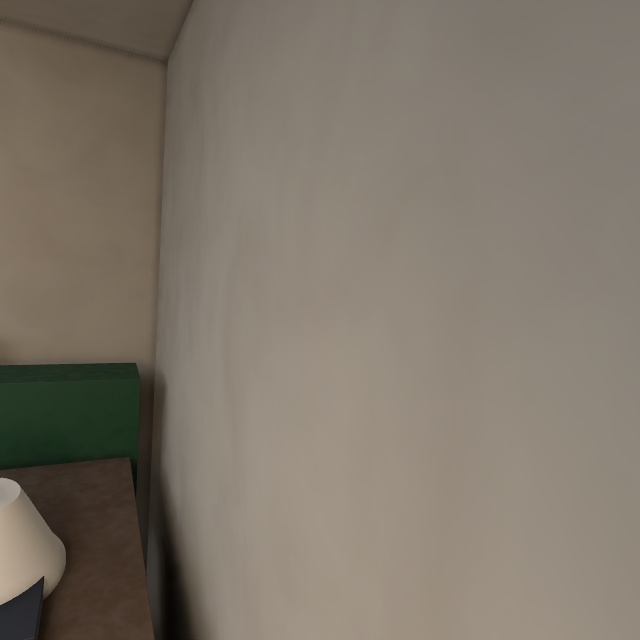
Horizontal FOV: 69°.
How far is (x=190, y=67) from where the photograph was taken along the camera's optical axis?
58.92 inches

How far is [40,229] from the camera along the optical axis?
1.92 m

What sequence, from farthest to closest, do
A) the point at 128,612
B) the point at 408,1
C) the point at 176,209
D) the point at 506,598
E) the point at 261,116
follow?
1. the point at 176,209
2. the point at 128,612
3. the point at 261,116
4. the point at 408,1
5. the point at 506,598

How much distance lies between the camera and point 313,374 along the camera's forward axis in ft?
2.00

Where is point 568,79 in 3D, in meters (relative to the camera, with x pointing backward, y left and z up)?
(-0.285, -0.153, 0.148)

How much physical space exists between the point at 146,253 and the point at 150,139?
49.9 cm

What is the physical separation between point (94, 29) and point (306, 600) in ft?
6.71

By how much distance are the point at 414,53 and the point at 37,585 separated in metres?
1.32

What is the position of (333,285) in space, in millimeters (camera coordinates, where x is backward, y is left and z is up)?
(-564, -16, 42)

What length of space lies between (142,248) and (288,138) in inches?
62.64

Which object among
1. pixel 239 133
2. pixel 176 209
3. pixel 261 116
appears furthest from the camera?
pixel 176 209

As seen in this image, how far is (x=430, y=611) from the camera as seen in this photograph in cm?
39.2

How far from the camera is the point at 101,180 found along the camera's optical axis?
78.19 inches

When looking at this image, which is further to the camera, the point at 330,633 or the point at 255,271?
the point at 255,271

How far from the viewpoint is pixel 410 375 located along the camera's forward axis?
1.387ft

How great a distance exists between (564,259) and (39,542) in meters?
1.33

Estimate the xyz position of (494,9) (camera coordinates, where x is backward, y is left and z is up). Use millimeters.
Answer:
(-340, -128, 228)

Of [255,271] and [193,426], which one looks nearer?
[255,271]

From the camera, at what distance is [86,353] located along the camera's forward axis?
2.08 m

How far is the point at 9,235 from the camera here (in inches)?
74.10

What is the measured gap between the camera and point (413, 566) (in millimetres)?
414

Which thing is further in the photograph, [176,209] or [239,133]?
[176,209]

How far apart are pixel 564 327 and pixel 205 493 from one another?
43.00 inches
